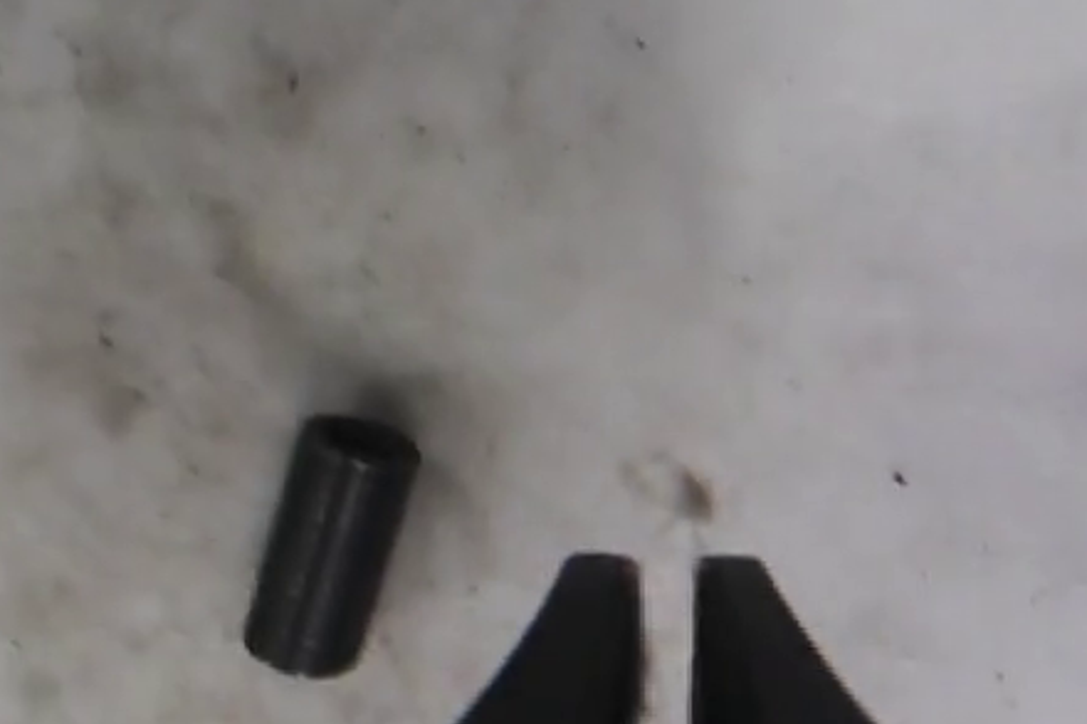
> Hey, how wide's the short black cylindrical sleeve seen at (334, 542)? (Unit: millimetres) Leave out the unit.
18
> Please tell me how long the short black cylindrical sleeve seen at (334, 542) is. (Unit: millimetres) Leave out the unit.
38
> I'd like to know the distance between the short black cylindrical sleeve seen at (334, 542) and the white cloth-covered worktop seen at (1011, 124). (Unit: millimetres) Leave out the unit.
114
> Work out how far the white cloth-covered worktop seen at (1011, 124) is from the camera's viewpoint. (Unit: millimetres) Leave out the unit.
176
